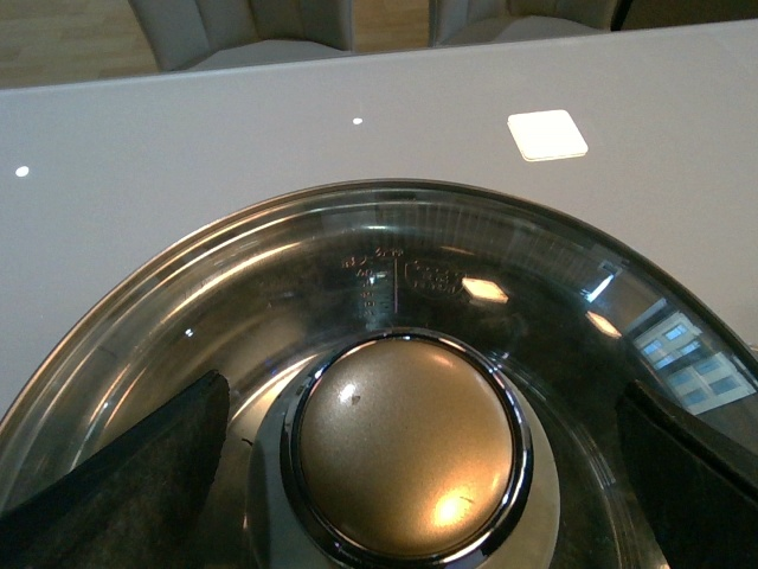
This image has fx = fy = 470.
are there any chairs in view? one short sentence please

yes, parts of some chairs show at the top of the photo.

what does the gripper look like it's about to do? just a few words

grab the lid's knob

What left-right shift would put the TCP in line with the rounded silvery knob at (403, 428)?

left by 0.4 centimeters

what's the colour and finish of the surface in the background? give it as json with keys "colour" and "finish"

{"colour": "light grey", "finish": "glossy"}

